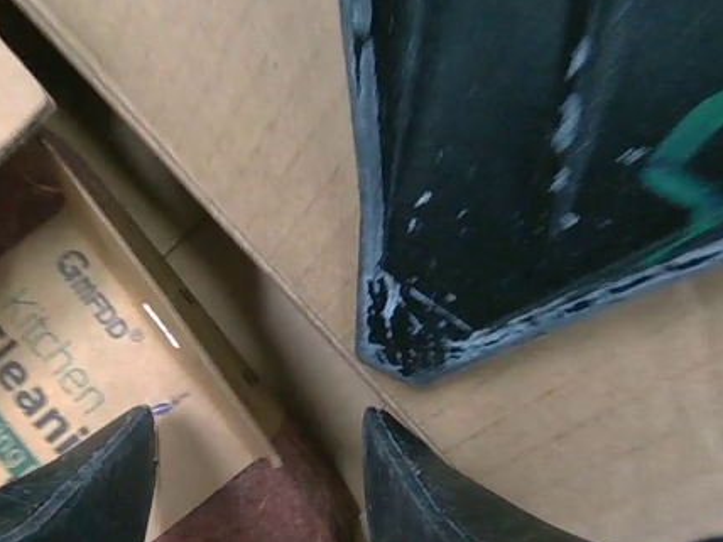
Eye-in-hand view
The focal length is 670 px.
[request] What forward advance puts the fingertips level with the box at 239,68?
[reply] 1.0in
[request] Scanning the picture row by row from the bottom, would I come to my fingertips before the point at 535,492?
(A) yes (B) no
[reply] (B)
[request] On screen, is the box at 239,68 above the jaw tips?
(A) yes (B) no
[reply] (A)
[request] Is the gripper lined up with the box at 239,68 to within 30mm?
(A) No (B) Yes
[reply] (A)
